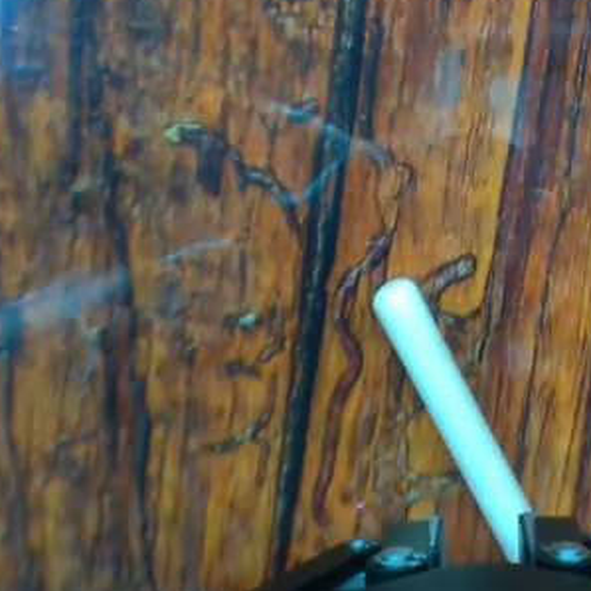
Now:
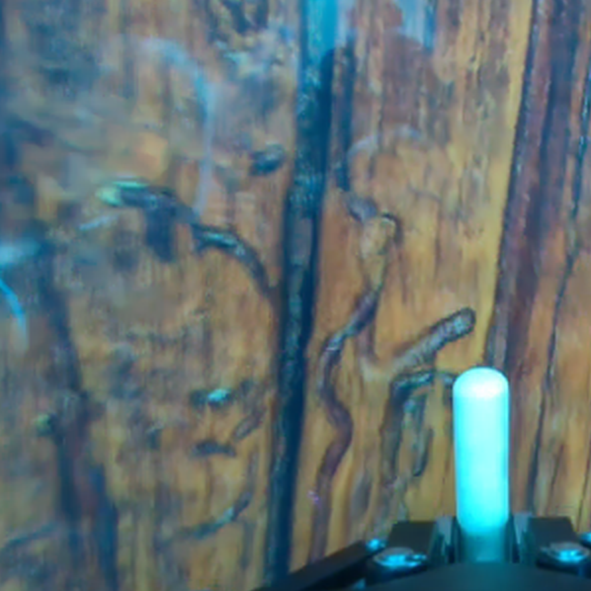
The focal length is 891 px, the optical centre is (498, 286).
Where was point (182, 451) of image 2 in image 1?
[213, 370]
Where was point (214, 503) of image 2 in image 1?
[236, 421]
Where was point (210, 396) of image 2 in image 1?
[241, 320]
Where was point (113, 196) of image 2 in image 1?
[175, 136]
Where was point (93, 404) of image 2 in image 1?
[142, 320]
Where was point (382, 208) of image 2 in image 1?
[399, 157]
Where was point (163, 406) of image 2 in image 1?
[199, 326]
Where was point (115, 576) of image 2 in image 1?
[144, 485]
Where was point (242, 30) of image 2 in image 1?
out of view
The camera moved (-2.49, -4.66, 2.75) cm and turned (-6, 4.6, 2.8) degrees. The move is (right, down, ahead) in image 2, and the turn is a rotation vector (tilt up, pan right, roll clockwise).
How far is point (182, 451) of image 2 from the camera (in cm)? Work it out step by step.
Same point in image 1: (213, 370)
Lens distortion: small
Corrected for the turn = (213, 370) rotated by (6, -4.6, -2.8) degrees = (136, 293)
Shift in y = 293 - 451 = -158 px
Pixels from centre = 293 - 286 = 7 px
Depth = (focal length * move down - pixels from centre * move ahead) / shift = (891 * (-4.66) - 7 * 2.75) / (-158) = (-4152.06 - 19.25) / (-158) = -4171.31 / (-158) = 26.4 cm
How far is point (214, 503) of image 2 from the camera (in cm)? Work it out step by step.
Same point in image 1: (236, 421)
Lens distortion: small
Corrected for the turn = (236, 421) rotated by (6, -4.6, -2.8) degrees = (164, 344)
Shift in y = 344 - 503 = -159 px
Pixels from centre = 344 - 286 = 58 px
Depth = (focal length * move down - pixels from centre * move ahead) / shift = (891 * (-4.66) - 58 * 2.75) / (-159) = (-4152.06 - 159.5) / (-159) = -4311.56 / (-159) = 27.1 cm
